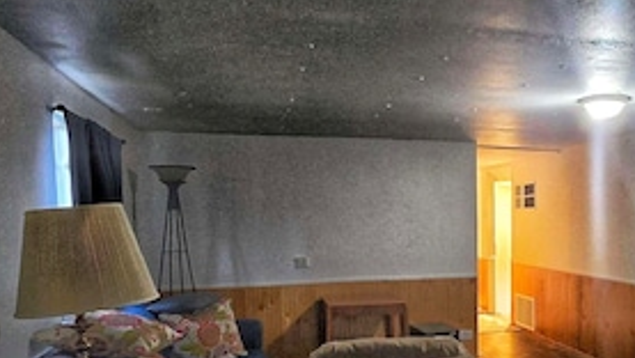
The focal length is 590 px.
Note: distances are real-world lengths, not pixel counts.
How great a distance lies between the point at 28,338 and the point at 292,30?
179cm

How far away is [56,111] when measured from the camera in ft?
11.4

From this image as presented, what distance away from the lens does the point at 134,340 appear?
3127mm

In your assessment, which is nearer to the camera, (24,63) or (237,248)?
(24,63)

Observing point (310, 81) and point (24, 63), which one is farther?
point (310, 81)

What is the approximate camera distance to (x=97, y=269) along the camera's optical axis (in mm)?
2104

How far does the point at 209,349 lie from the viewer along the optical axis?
4.26 m

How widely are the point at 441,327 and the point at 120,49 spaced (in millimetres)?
3407

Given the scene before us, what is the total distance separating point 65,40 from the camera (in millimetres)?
3004

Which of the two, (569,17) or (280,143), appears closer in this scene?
(569,17)

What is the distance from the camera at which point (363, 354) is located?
92.4 inches

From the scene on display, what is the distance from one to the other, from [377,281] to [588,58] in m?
3.62

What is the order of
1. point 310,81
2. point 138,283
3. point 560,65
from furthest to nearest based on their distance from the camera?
point 310,81, point 560,65, point 138,283

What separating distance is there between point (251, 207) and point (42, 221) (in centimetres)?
377

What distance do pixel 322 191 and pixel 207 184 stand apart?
1029 mm

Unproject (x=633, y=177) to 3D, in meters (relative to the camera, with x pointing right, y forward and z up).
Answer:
(2.88, 4.96, 0.04)

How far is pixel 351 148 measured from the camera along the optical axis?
6024 mm

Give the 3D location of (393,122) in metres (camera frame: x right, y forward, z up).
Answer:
(0.67, 5.10, 0.46)

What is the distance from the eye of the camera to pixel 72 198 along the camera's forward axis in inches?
137

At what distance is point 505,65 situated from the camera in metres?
2.99

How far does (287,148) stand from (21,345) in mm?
3430

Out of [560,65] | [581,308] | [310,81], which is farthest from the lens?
[581,308]

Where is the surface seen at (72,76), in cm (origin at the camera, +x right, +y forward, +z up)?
(-125, 375, 51)
